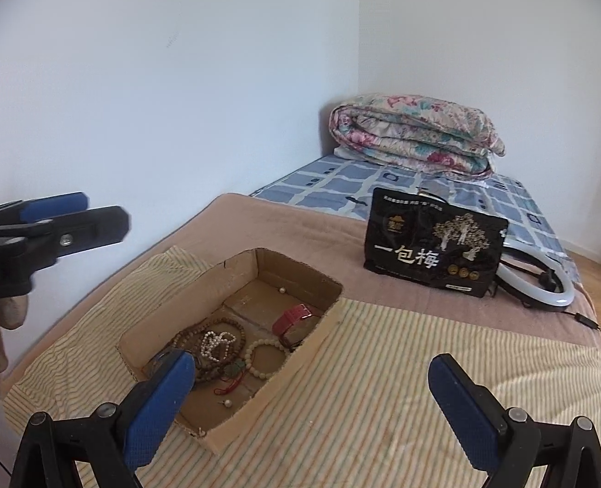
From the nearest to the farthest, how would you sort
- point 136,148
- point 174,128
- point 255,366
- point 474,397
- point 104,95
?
1. point 474,397
2. point 255,366
3. point 104,95
4. point 136,148
5. point 174,128

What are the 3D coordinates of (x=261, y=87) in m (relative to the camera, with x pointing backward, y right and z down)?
(-0.769, -0.120, -0.483)

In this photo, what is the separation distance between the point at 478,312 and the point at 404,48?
4.878ft

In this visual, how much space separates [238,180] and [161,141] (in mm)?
300

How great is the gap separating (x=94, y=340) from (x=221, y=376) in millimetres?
235

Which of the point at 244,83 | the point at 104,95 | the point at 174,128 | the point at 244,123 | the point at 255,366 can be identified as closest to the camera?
the point at 255,366

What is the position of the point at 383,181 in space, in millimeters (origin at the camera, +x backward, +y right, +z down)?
(-948, 287, -224)

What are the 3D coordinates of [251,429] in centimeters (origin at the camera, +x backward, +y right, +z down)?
(-25.0, -5.4, 19.5)

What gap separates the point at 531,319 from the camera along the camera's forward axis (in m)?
0.362

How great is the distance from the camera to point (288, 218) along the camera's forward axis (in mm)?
658

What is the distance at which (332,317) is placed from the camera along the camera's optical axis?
1.118 feet

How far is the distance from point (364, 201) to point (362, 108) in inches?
20.79

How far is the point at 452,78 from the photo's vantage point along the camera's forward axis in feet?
3.876

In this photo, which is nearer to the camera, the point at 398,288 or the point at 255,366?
the point at 255,366

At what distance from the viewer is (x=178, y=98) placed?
0.533m

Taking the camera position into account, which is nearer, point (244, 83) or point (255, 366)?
point (255, 366)

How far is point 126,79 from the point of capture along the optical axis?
401mm

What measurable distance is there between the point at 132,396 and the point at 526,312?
0.559 meters

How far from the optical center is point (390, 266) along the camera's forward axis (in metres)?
0.471

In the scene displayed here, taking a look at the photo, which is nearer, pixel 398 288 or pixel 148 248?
pixel 398 288

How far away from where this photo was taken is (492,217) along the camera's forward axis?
1.205 feet

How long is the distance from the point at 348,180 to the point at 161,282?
0.713m

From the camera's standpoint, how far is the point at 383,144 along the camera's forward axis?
1.100m
